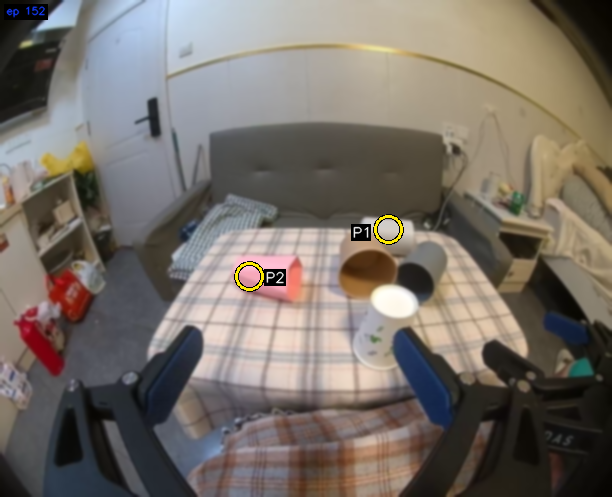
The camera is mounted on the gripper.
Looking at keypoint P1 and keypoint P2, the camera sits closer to keypoint P2.
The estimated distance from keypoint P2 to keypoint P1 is 26.1 cm.
